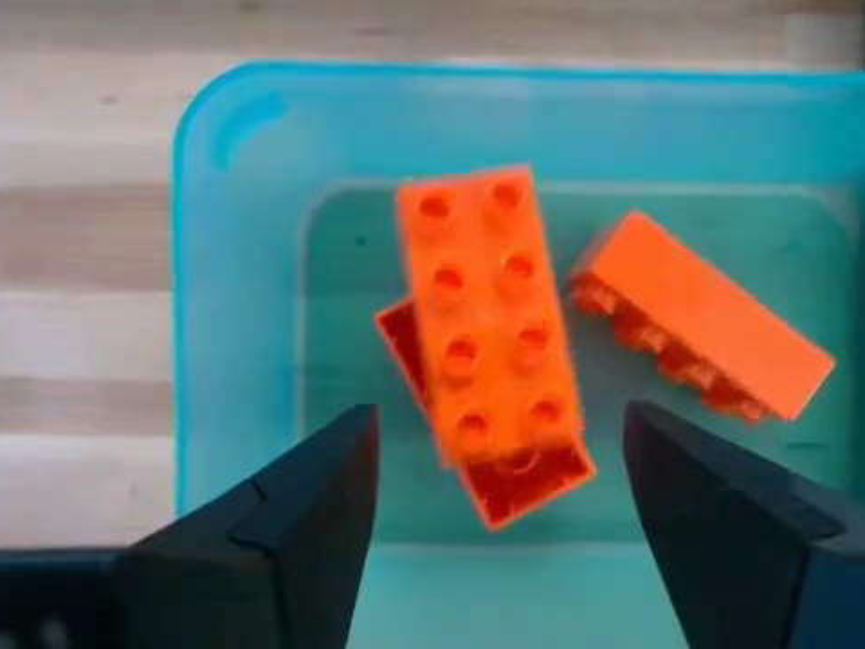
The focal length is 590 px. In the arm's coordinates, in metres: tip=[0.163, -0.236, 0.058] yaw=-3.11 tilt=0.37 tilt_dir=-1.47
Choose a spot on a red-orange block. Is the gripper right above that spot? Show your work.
Red-orange block: at (516, 484)
Spot straight below the gripper: (506, 417)
Error right in the picture: about 0.003 m
Error up in the picture: about -0.017 m
Picture right, in the arm's axes = (cos(yaw), sin(yaw)) = (cos(-3.11), sin(-3.11)) = (-1.000, -0.032)
Picture up, in the arm's axes = (-sin(yaw), cos(yaw)) = (0.032, -1.000)
Move = error right * picture right + error up * picture up = 0.003 * (-1.000, -0.032) + (-0.017) * (0.032, -1.000) = (-0.004, 0.017) m
Goal = tip + move = (0.163, -0.236) + (-0.004, 0.017) = (0.159, -0.219) m
Length of the move = sqrt((-0.004)^2 + 0.017^2) = 0.017 m
Lined up (within 0.02 m)? 0.017 < 0.02, so yes
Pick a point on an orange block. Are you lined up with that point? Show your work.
Orange block: at (480, 273)
Spot straight below the gripper: (506, 417)
Error right in the picture: about -0.005 m
Error up in the picture: about 0.029 m
Picture right, in the arm's axes = (cos(yaw), sin(yaw)) = (cos(-3.11), sin(-3.11)) = (-1.000, -0.032)
Picture up, in the arm's axes = (-sin(yaw), cos(yaw)) = (0.032, -1.000)
Move = error right * picture right + error up * picture up = -0.005 * (-1.000, -0.032) + 0.029 * (0.032, -1.000) = (0.006, -0.029) m
Goal = tip + move = (0.163, -0.236) + (0.006, -0.029) = (0.169, -0.265) m
Length of the move = sqrt(0.006^2 + (-0.029)^2) = 0.030 m
Lined up (within 0.02 m)? 0.030 >= 0.02, so no
